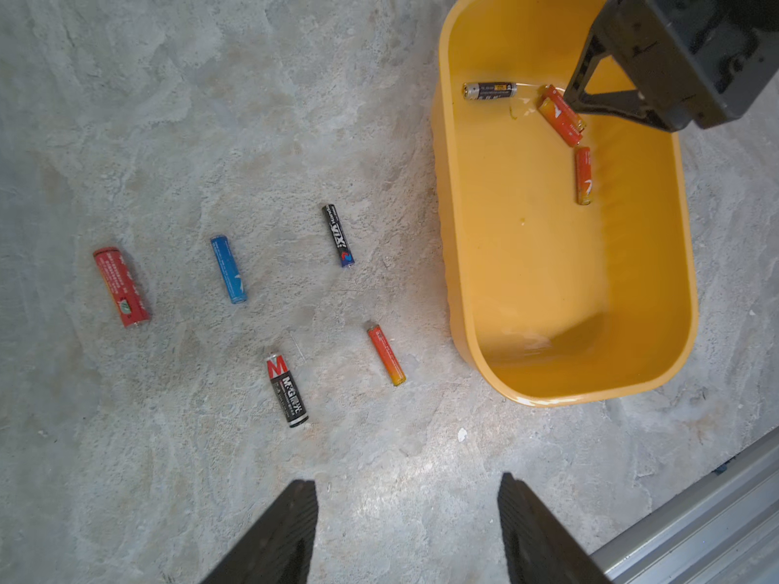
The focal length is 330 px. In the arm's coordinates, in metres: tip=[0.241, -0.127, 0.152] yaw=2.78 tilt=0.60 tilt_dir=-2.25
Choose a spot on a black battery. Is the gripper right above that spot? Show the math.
Black battery: pixel (282, 378)
Where the gripper would land: (371, 397)
Offset right in the image ≈ -0.057 m
Offset up in the image ≈ 0.016 m
Image right, in the arm's axes = (cos(yaw), sin(yaw)) = (cos(2.78), sin(2.78)) = (-0.935, 0.354)
Image up, in the arm's axes = (-sin(yaw), cos(yaw)) = (-0.354, -0.935)
Move = offset right · image right + offset up · image up = -0.057 · (-0.935, 0.354) + 0.016 · (-0.354, -0.935) = (0.048, -0.035) m
Target = tip + move = (0.241, -0.127) + (0.048, -0.035) = (0.289, -0.162) m
Distance to move = √(0.048² + (-0.035)²) = 0.059 m
Lined up (within 0.02 m)? 0.059 ≥ 0.02, so no
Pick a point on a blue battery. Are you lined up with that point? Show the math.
Blue battery: pixel (220, 242)
Where the gripper would land: (371, 397)
Offset right in the image ≈ -0.098 m
Offset up in the image ≈ 0.098 m
Image right, in the arm's axes = (cos(yaw), sin(yaw)) = (cos(2.78), sin(2.78)) = (-0.935, 0.354)
Image up, in the arm's axes = (-sin(yaw), cos(yaw)) = (-0.354, -0.935)
Move = offset right · image right + offset up · image up = -0.098 · (-0.935, 0.354) + 0.098 · (-0.354, -0.935) = (0.057, -0.126) m
Target = tip + move = (0.241, -0.127) + (0.057, -0.126) = (0.298, -0.253) m
Distance to move = √(0.057² + (-0.126)²) = 0.138 m
Lined up (within 0.02 m)? 0.138 ≥ 0.02, so no
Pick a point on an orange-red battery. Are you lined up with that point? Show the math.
Orange-red battery: pixel (376, 333)
Where the gripper would land: (371, 397)
Offset right in the image ≈ 0.002 m
Offset up in the image ≈ 0.042 m
Image right, in the arm's axes = (cos(yaw), sin(yaw)) = (cos(2.78), sin(2.78)) = (-0.935, 0.354)
Image up, in the arm's axes = (-sin(yaw), cos(yaw)) = (-0.354, -0.935)
Move = offset right · image right + offset up · image up = 0.002 · (-0.935, 0.354) + 0.042 · (-0.354, -0.935) = (-0.017, -0.039) m
Target = tip + move = (0.241, -0.127) + (-0.017, -0.039) = (0.224, -0.166) m
Distance to move = √((-0.017)² + (-0.039)²) = 0.043 m
Lined up (within 0.02 m)? 0.043 ≥ 0.02, so no
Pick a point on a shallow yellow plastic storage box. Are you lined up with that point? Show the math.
Shallow yellow plastic storage box: pixel (570, 282)
Where the gripper would land: (371, 397)
Offset right in the image ≈ 0.161 m
Offset up in the image ≈ 0.081 m
Image right, in the arm's axes = (cos(yaw), sin(yaw)) = (cos(2.78), sin(2.78)) = (-0.935, 0.354)
Image up, in the arm's axes = (-sin(yaw), cos(yaw)) = (-0.354, -0.935)
Move = offset right · image right + offset up · image up = 0.161 · (-0.935, 0.354) + 0.081 · (-0.354, -0.935) = (-0.179, -0.019) m
Target = tip + move = (0.241, -0.127) + (-0.179, -0.019) = (0.062, -0.146) m
Distance to move = √((-0.179)² + (-0.019)²) = 0.180 m
Lined up (within 0.02 m)? 0.180 ≥ 0.02, so no
